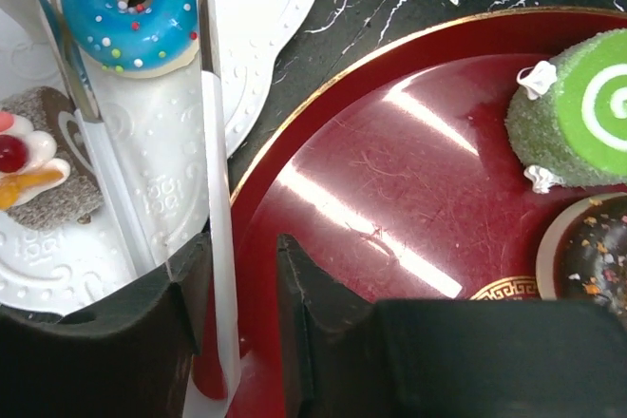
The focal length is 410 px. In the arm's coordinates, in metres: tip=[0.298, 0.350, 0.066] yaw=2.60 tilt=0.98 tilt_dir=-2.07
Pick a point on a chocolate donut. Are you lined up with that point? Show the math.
Chocolate donut: pixel (612, 235)
Spot straight below the gripper: (251, 242)
Offset right in the image ≈ 0.144 m
Offset up in the image ≈ 0.001 m
Image right, in the arm's axes = (cos(yaw), sin(yaw)) = (cos(2.60), sin(2.60)) = (-0.857, 0.516)
Image up, in the arm's axes = (-sin(yaw), cos(yaw)) = (-0.516, -0.857)
Move = offset right × image right + offset up × image up = 0.144 × (-0.857, 0.516) + 0.001 × (-0.516, -0.857) = (-0.124, 0.073) m
Target = tip + move = (0.298, 0.350) + (-0.124, 0.073) = (0.174, 0.423) m
Distance to move = √((-0.124)² + 0.073²) = 0.144 m
Lined up (within 0.02 m)? 0.144 ≥ 0.02, so no
